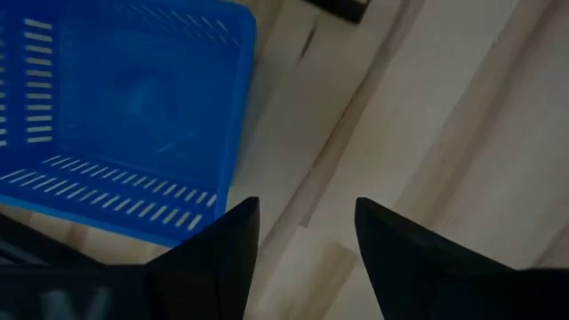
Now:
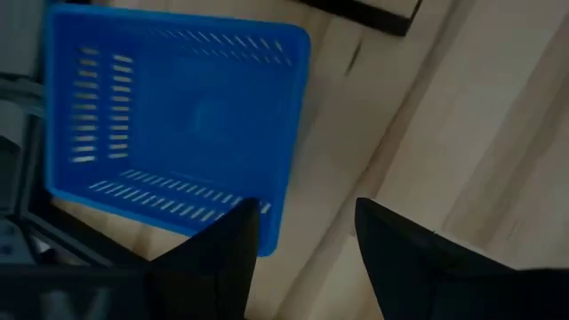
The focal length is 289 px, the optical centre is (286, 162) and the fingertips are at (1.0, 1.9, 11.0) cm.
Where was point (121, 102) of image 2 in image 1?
[40, 77]
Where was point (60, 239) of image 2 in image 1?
out of view
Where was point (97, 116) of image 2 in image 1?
[8, 93]
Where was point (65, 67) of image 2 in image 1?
out of view
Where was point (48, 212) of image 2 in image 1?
out of view
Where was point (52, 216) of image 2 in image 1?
out of view
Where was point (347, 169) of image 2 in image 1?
[300, 157]
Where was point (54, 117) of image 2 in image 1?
out of view
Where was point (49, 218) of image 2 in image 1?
out of view
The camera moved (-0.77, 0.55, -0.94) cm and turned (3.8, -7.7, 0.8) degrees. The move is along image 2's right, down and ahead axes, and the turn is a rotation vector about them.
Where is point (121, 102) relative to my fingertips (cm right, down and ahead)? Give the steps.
In image 1: (40, 77)
Lens distortion: small
Corrected for the turn = (40, 77) rotated by (-3.8, 7.7, -0.8) degrees = (103, 107)
Parallax in x = 103 - 121 = -18 px
Pixels from centre = 103 - 286 = -183 px
Depth = (focal length * move right - pixels from centre * move ahead) / parallax = (289 * (-0.77) - (-183) * (-0.94)) / (-18) = (-222.53 - 172.02) / (-18) = -394.55 / (-18) = 21.9 cm
Right of the camera = (x - centre x) * depth / focal length = (121 - 286) * 21.9 / 289 = -12.5 cm
Down from the camera = (y - centre y) * depth / focal length = (102 - 162) * 21.9 / 289 = -4.5 cm
From the fingertips = (right, down, depth) - fingertips = (-12.5, -4.5, 21.9) - (1.0, 1.9, 11.0) = (-13.5, -6.4, 10.9) cm
Between the fingers? no
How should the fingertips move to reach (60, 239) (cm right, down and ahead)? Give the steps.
In image 1: out of view, so can't triangulate
Estimated depth: about 24.0 cm
Right of the camera: about -19.1 cm
Down from the camera: about 6.5 cm
From the fingertips = (right, down, depth) - fingertips = (-19.1, 6.5, 24.0) - (1.0, 1.9, 11.0) = (-20.1, 4.6, 13.0) cm
Between the fingers? no
